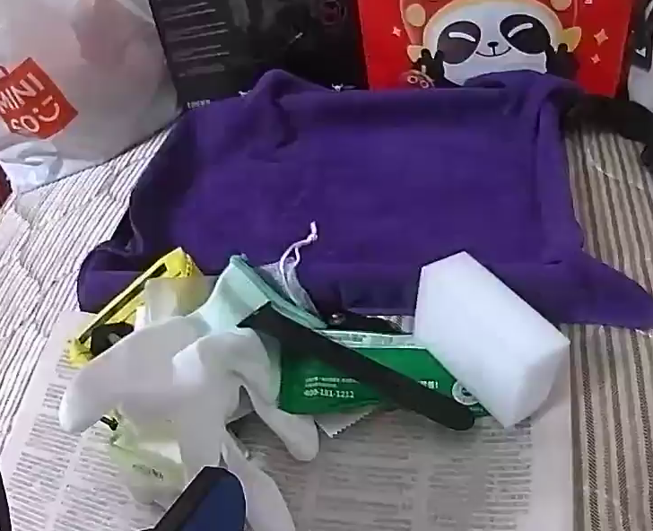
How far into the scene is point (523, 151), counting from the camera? 40.9 centimeters.
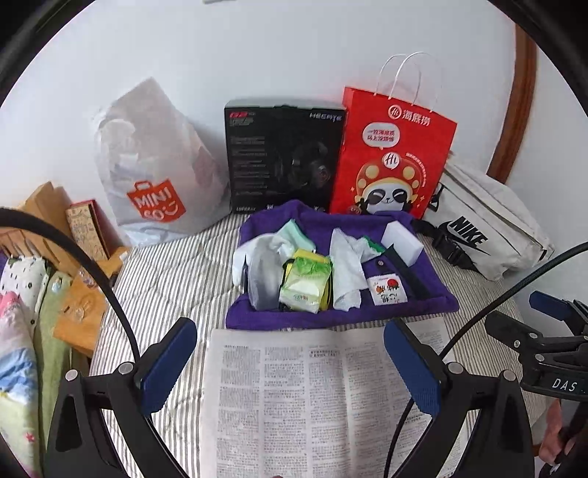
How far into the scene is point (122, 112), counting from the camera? 17.5 centimeters.
